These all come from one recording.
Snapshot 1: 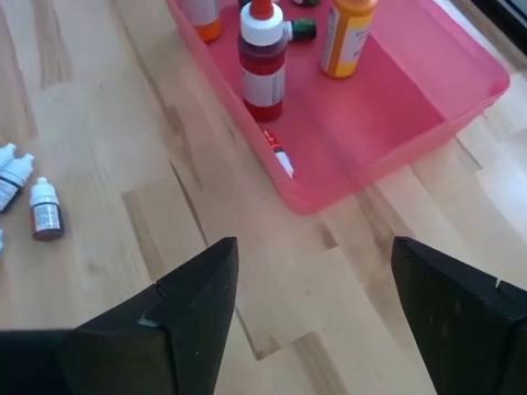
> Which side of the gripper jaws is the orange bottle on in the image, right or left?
right
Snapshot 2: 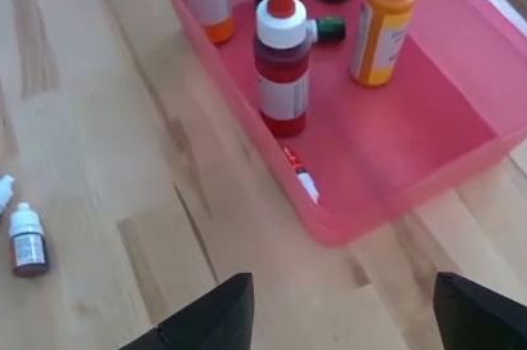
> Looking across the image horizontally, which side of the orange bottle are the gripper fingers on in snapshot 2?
left
